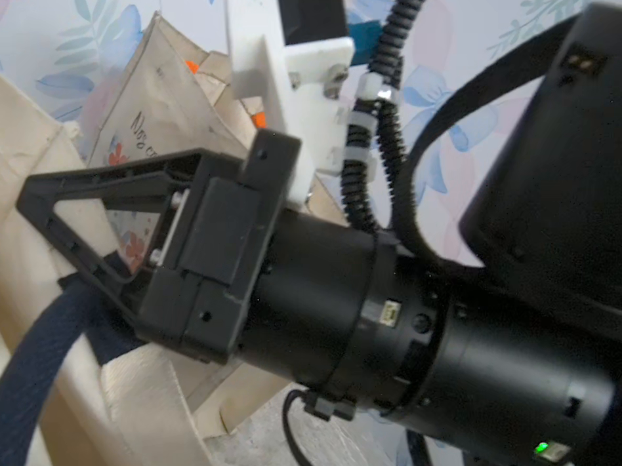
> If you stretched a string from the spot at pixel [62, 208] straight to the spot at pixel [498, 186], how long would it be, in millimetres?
approximately 147 millimetres
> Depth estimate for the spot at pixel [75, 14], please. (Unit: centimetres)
approximately 52.7 centimetres
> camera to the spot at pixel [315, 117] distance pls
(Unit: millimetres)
approximately 185 millimetres
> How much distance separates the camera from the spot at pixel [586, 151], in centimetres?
approximately 11.5 centimetres
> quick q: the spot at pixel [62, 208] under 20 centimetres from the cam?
yep
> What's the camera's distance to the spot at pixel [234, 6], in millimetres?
approximately 173 millimetres
